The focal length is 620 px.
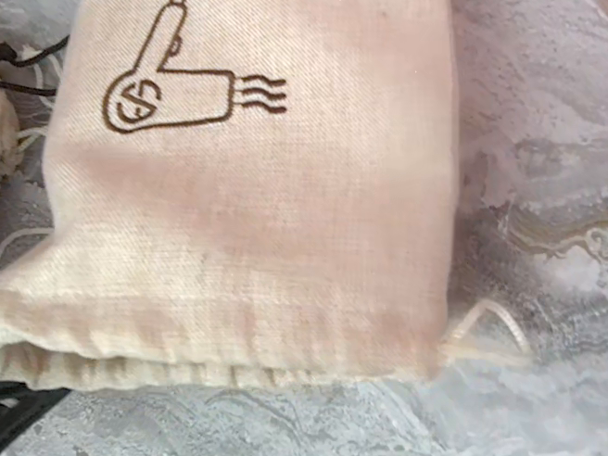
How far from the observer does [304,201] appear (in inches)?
8.35

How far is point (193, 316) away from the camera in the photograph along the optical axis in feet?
0.665

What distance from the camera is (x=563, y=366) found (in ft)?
0.754

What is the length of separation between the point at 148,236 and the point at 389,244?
8.0 centimetres

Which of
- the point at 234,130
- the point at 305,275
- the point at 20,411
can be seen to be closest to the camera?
the point at 305,275

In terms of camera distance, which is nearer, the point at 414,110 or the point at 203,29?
the point at 414,110

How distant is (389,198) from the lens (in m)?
0.209

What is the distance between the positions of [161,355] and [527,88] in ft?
0.562

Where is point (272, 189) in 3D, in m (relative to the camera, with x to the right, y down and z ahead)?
(-0.010, -0.013, 0.215)

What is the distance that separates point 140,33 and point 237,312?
11.4cm

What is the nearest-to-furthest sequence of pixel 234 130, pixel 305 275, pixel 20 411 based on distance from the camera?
pixel 305 275 < pixel 234 130 < pixel 20 411

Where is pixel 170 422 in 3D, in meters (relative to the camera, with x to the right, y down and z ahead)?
(-0.063, 0.086, 0.305)

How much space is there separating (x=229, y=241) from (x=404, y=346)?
0.214ft

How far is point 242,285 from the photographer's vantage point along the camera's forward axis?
202 millimetres

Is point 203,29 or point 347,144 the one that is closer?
point 347,144

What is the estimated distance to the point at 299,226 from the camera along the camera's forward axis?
0.210 meters

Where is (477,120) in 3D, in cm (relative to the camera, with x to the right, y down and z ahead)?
(7.4, -4.2, 25.8)

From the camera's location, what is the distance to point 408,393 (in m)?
0.255

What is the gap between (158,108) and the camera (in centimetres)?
23.4

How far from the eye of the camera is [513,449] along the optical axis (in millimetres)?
233

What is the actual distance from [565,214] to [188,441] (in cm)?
19.4

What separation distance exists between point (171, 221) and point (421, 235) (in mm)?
84
